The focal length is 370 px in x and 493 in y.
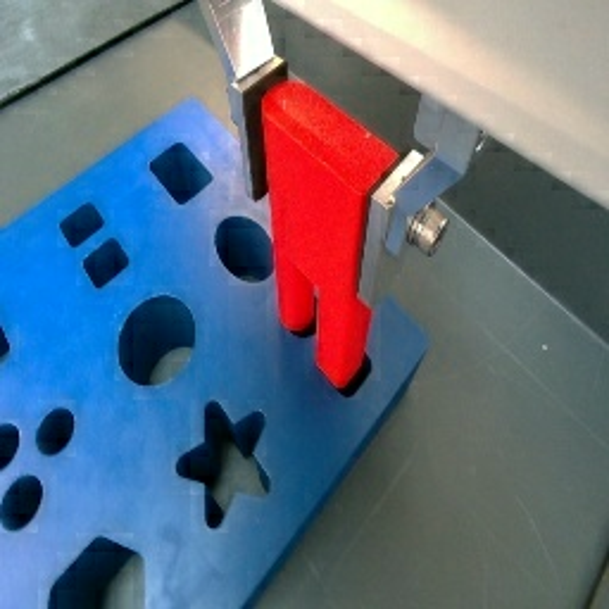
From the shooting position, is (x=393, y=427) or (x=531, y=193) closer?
(x=393, y=427)

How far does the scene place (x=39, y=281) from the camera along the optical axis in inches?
8.76

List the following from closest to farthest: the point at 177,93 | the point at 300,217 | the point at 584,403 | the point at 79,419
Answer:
the point at 300,217, the point at 79,419, the point at 584,403, the point at 177,93

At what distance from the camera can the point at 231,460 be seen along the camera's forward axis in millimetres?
229

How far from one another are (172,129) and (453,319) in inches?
9.24

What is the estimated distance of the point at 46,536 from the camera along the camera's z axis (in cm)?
16.7

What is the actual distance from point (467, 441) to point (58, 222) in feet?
0.94

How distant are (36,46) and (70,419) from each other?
0.34 m

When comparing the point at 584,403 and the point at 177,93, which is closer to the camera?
the point at 584,403

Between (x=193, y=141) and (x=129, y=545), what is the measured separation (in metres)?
0.20

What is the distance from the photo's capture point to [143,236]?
9.33 inches

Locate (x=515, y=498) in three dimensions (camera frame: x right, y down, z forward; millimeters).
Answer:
(132, 88, 223)

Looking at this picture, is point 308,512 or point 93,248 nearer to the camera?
point 308,512

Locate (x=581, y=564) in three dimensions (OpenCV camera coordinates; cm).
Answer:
(16.1, 11.1, 20.9)

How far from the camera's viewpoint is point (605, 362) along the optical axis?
0.851 ft

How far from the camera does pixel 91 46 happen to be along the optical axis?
40.0cm

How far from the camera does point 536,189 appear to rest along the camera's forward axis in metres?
0.26

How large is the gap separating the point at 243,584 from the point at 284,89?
0.501ft

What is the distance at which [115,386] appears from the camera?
196mm

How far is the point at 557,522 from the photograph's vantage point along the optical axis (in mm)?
218

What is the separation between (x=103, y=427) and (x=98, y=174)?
14.2 cm

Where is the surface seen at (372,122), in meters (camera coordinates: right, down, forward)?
(0.070, -0.129, 0.349)

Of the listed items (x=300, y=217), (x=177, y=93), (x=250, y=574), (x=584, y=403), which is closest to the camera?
(x=300, y=217)
